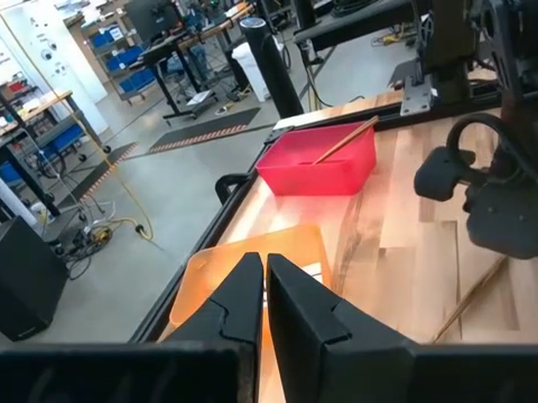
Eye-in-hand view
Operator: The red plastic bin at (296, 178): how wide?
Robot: Approx. 0.204 m
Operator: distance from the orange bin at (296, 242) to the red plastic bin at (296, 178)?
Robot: Approx. 0.175 m
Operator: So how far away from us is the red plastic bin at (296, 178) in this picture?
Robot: Approx. 0.615 m
